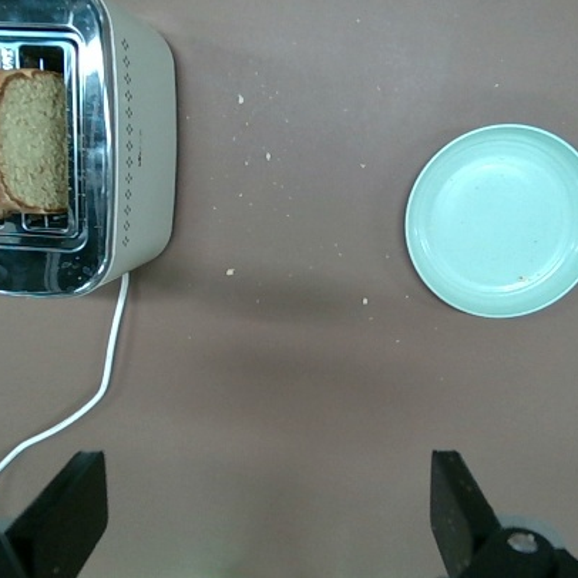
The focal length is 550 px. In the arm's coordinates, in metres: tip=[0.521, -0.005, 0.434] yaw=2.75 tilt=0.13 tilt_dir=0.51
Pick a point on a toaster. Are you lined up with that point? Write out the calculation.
Toaster: pixel (7, 16)
Spot straight below the gripper: (329, 232)
Gap right in the image ≈ -0.227 m
Gap up in the image ≈ 0.190 m
Image right, in the arm's axes = (cos(yaw), sin(yaw)) = (cos(2.75), sin(2.75)) = (-0.924, 0.382)
Image up, in the arm's axes = (-sin(yaw), cos(yaw)) = (-0.382, -0.924)
Move = gap right × image right + gap up × image up = -0.227 × (-0.924, 0.382) + 0.190 × (-0.382, -0.924) = (0.137, -0.262) m
Target = tip + move = (0.521, -0.005) + (0.137, -0.262) = (0.658, -0.267) m
Distance to move = √(0.137² + (-0.262)²) = 0.296 m
Lined up (within 0.02 m)? 0.296 ≥ 0.02, so no
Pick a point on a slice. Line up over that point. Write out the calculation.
Slice: pixel (20, 147)
Spot straight below the gripper: (329, 232)
Gap right in the image ≈ -0.216 m
Gap up in the image ≈ 0.096 m
Image right, in the arm's axes = (cos(yaw), sin(yaw)) = (cos(2.75), sin(2.75)) = (-0.924, 0.382)
Image up, in the arm's axes = (-sin(yaw), cos(yaw)) = (-0.382, -0.924)
Move = gap right × image right + gap up × image up = -0.216 × (-0.924, 0.382) + 0.096 × (-0.382, -0.924) = (0.163, -0.171) m
Target = tip + move = (0.521, -0.005) + (0.163, -0.171) = (0.684, -0.176) m
Distance to move = √(0.163² + (-0.171)²) = 0.236 m
Lined up before moving (within 0.02 m)? 0.236 ≥ 0.02, so no
